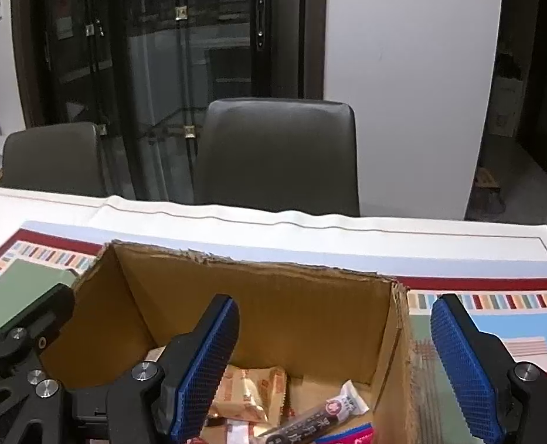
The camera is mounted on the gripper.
Q: how far between pixel x=105, y=12 and pixel x=272, y=92
Give it in mm.
A: 890 millimeters
Q: Range to pixel x=399, y=71 in mm?
A: 1068 millimeters
Q: closer one? pixel x=272, y=92 / pixel x=81, y=185
A: pixel x=81, y=185
Q: Roughly how far is pixel x=318, y=234 from pixel x=81, y=185 in the actual scene in mm?
A: 568 millimeters
Q: Can you tell me which is farther away, pixel x=105, y=12 or pixel x=319, y=359?
A: pixel x=105, y=12
Q: does the camera sit more than 1000 millimeters from pixel x=318, y=234
A: nope
Q: Taking depth into account, what's the distance between pixel x=319, y=359 and pixel x=213, y=353 in mm?
A: 218 millimeters
Q: What's the depth to pixel x=213, y=353 in mm?
A: 99 millimeters
